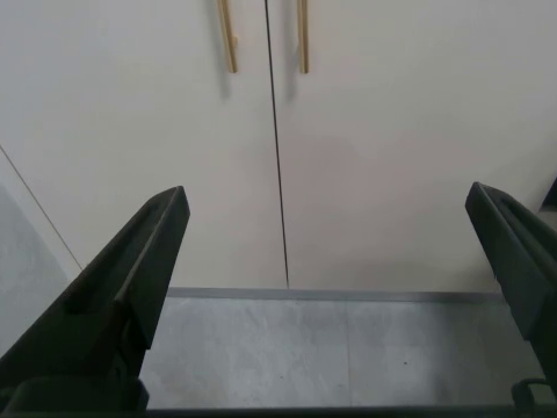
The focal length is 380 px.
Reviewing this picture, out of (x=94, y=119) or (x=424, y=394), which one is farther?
(x=424, y=394)

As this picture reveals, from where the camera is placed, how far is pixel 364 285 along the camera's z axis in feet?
2.449

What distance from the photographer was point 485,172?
539mm

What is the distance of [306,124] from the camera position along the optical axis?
0.508 m

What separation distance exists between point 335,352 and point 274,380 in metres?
0.140

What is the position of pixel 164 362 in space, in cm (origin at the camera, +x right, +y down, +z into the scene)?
(-23.9, 32.4, 80.5)

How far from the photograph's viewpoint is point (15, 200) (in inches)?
24.92

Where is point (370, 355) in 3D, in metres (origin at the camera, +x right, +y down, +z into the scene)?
(0.196, 0.310, 0.781)

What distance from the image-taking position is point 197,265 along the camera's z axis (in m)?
0.732

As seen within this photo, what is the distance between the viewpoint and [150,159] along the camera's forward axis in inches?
22.19

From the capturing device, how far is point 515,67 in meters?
0.433

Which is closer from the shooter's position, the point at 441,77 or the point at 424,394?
the point at 441,77

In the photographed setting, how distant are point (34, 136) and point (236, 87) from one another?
29.9cm

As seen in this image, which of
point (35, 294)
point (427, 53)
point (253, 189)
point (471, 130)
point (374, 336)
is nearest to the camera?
point (427, 53)

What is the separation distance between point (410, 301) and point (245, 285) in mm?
385

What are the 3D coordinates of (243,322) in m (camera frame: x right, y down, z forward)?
(-0.078, 0.256, 0.858)

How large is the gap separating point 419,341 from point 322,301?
229 millimetres

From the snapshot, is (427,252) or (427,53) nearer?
(427,53)

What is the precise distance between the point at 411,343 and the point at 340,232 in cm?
33.8

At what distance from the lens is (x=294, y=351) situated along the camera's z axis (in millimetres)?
803

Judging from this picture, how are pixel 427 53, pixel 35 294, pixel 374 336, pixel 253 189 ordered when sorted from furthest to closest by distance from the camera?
pixel 374 336
pixel 35 294
pixel 253 189
pixel 427 53

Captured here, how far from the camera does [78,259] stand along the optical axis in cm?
73.4

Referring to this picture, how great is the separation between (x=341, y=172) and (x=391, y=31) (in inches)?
8.05
